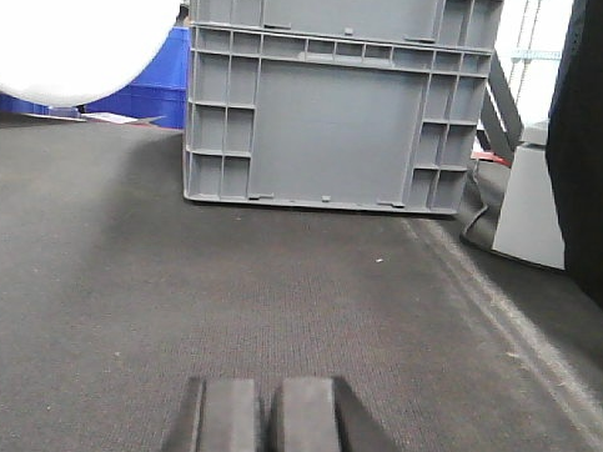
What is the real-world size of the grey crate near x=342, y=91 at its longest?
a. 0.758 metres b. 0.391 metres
b

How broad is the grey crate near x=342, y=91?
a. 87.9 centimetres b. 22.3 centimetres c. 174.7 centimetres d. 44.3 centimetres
b

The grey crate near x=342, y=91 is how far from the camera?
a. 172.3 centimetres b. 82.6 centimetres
b

